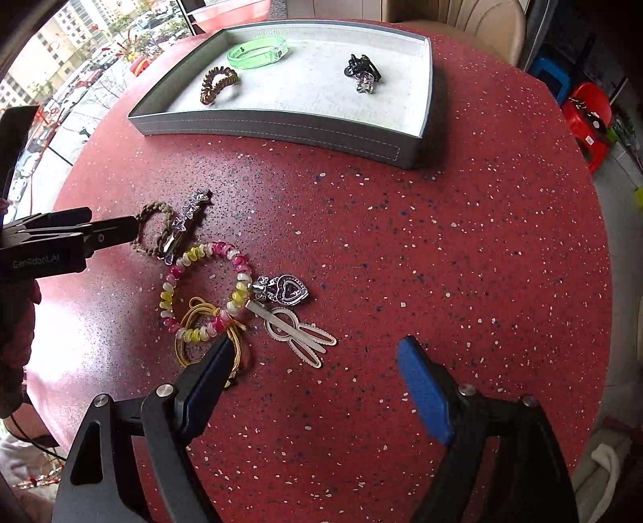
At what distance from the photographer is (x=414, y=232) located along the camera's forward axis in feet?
0.495

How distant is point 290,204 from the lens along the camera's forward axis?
0.163 meters

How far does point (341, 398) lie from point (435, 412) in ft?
0.242

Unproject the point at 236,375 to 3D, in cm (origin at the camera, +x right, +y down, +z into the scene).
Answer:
(-5.0, 6.3, 14.1)

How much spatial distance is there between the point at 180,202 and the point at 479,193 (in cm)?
23.8

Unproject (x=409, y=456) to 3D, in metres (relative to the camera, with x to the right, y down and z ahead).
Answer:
(0.061, 0.117, 0.119)

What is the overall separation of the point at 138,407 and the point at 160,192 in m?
0.183

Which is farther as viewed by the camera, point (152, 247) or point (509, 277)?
point (152, 247)

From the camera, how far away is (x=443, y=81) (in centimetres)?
18.7

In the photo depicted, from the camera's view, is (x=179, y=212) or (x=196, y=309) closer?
(x=196, y=309)

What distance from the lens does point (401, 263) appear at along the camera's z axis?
147 millimetres

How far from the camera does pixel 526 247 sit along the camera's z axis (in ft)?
0.463

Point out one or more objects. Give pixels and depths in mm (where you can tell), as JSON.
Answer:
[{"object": "silver rabbit-shaped clip", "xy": [299, 332], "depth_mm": 142}, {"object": "heart charm", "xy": [287, 292], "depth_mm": 145}, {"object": "pink-and-yellow bead bracelet", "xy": [205, 294]}, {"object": "star clip", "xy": [187, 219], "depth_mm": 159}, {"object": "braided tan band", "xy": [155, 233]}]

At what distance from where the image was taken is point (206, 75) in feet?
0.598

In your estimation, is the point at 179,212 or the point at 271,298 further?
the point at 179,212

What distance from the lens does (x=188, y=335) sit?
14.0cm

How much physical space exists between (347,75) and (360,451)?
0.315 m

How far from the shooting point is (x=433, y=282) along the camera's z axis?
0.469 ft
